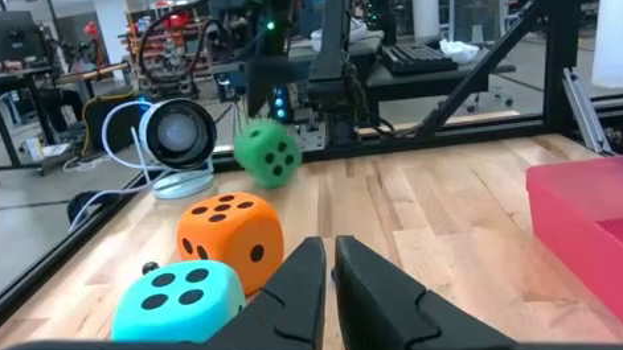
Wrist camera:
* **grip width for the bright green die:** 0.10 meters
